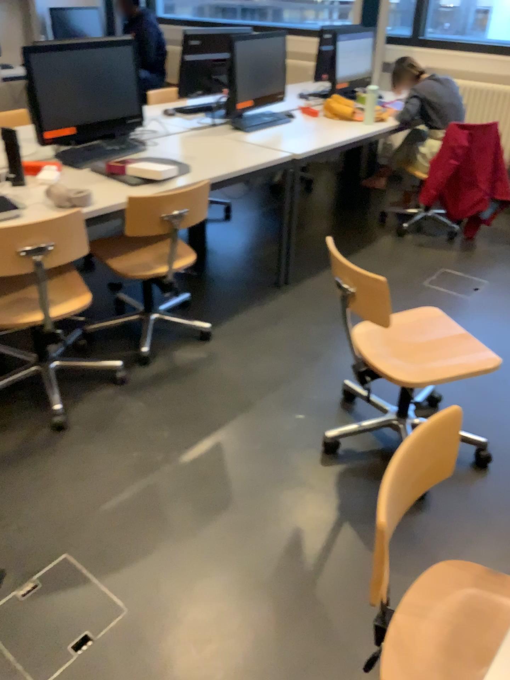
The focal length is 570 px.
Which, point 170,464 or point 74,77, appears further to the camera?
point 74,77

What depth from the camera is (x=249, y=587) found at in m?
1.59

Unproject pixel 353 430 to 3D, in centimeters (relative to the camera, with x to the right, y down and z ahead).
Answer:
(36, 35, 205)

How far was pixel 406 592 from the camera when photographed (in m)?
1.16

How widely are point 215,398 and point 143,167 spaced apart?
1070 mm

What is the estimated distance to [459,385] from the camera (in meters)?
2.43

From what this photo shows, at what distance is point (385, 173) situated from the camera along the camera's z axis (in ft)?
14.3

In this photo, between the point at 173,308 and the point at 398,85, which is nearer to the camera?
the point at 173,308

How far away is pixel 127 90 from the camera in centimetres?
276

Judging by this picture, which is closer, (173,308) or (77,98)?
(77,98)

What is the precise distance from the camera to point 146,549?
1688 mm

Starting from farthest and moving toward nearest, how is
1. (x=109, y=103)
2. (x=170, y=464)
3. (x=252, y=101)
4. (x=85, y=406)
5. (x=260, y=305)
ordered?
(x=252, y=101) → (x=260, y=305) → (x=109, y=103) → (x=85, y=406) → (x=170, y=464)

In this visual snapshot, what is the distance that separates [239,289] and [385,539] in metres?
2.16

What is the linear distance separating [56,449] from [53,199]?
908mm

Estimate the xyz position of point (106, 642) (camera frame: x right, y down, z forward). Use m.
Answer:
(-0.37, 0.78, 1.45)

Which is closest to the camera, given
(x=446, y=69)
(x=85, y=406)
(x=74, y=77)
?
(x=85, y=406)

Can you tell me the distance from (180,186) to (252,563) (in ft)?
4.65

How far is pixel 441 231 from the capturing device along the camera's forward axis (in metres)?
3.96

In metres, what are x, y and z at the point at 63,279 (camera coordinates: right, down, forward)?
(-0.74, -0.21, 2.23)

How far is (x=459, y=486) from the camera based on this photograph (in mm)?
1958

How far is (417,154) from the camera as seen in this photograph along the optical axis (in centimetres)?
378

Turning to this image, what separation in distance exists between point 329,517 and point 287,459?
289 mm

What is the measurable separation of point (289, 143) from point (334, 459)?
1.80 metres
